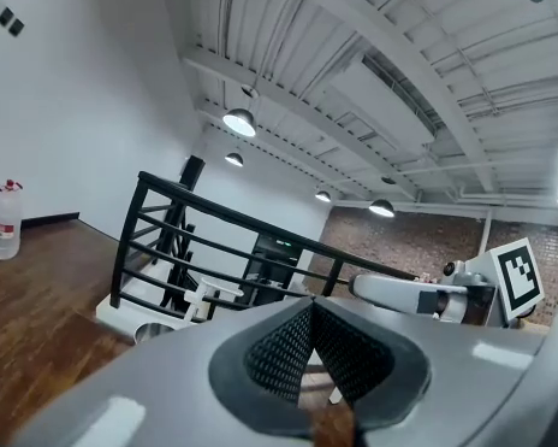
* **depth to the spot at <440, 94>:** 3.6ft
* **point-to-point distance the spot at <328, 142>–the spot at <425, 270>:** 11.5ft
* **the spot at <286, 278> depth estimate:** 23.7ft
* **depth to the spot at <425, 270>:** 9.9ft
